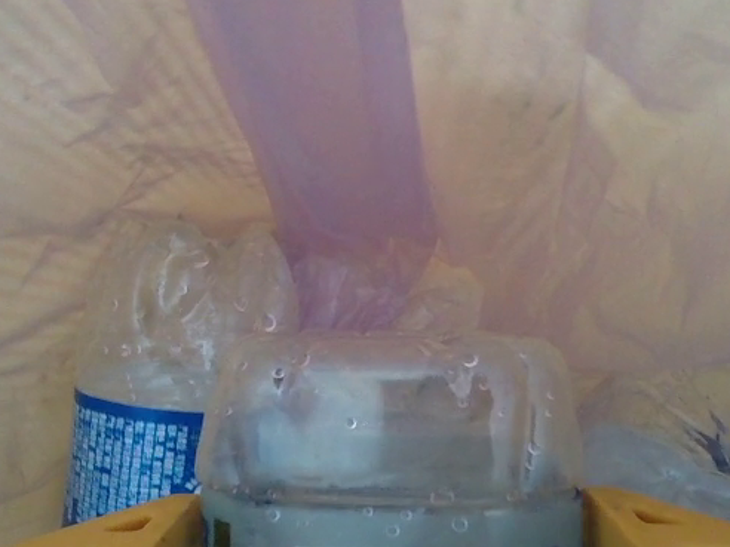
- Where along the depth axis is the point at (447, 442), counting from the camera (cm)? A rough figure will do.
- Approx. 8cm
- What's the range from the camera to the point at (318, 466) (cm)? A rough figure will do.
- Approx. 8cm
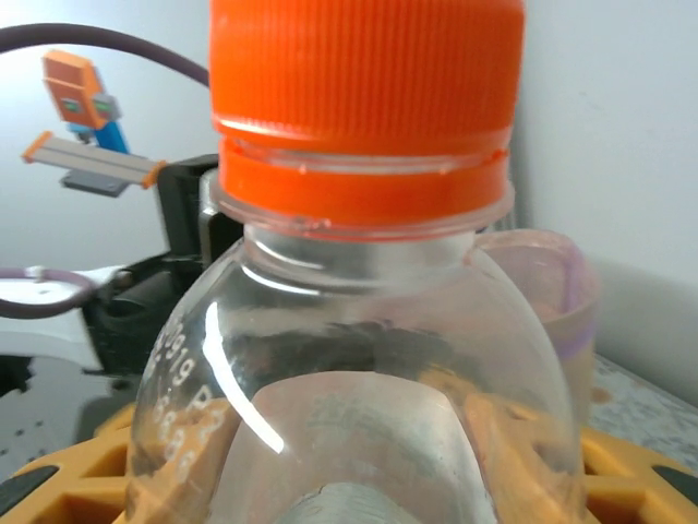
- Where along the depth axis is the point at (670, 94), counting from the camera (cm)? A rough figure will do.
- Approx. 56cm
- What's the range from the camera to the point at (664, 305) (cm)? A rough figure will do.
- Approx. 65cm
